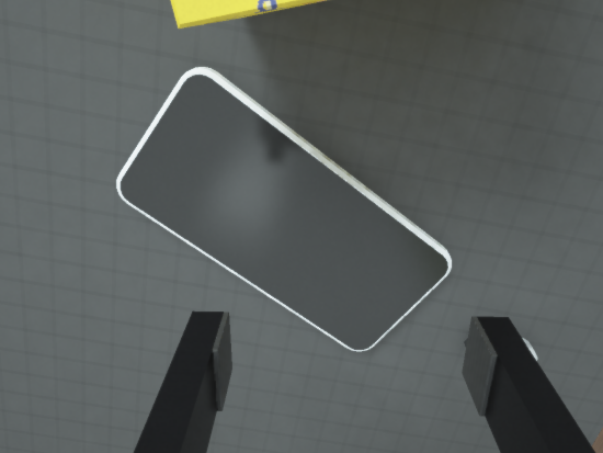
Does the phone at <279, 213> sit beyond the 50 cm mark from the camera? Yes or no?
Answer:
No.
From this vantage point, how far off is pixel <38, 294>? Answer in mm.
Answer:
About 244 mm.
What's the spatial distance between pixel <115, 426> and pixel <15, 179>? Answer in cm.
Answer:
About 14.7 cm.
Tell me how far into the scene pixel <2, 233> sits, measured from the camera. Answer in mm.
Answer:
About 231 mm.
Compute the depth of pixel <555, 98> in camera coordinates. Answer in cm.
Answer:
About 19.8 cm.
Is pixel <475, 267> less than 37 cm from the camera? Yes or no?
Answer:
Yes.
